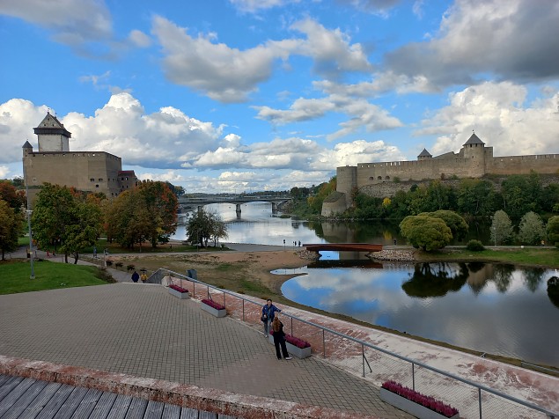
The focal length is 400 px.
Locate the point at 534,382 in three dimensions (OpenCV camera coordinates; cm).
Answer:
(532, 360, 825)

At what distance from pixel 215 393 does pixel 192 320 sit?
5863 mm

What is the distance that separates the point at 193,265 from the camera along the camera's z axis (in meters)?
29.8

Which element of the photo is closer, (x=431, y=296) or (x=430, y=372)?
(x=430, y=372)

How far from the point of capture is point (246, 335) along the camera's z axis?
10.4m

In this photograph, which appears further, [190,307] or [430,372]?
[190,307]

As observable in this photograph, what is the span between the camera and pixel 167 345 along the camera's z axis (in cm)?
930

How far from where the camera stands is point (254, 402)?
5.72 metres

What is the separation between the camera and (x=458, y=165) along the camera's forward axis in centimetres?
7950

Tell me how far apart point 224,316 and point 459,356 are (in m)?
6.57

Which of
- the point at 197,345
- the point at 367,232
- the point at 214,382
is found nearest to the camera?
the point at 214,382

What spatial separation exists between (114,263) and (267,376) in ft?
77.8

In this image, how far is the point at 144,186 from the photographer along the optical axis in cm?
4291

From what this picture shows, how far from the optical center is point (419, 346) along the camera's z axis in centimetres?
1032

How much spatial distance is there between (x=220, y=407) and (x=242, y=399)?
33 cm

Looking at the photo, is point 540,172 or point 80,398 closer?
point 80,398

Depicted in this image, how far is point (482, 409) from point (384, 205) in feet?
242

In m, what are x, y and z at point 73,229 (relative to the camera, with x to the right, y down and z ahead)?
(-13.37, 1.29, 25.70)

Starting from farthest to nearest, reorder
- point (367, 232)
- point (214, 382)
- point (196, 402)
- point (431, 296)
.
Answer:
point (367, 232)
point (431, 296)
point (214, 382)
point (196, 402)

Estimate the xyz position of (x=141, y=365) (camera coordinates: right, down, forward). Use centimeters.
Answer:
(-281, 318, 806)

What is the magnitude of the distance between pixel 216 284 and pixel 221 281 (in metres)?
2.04

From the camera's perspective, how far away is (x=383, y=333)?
11.3 meters

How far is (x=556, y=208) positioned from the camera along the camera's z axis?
4347 cm
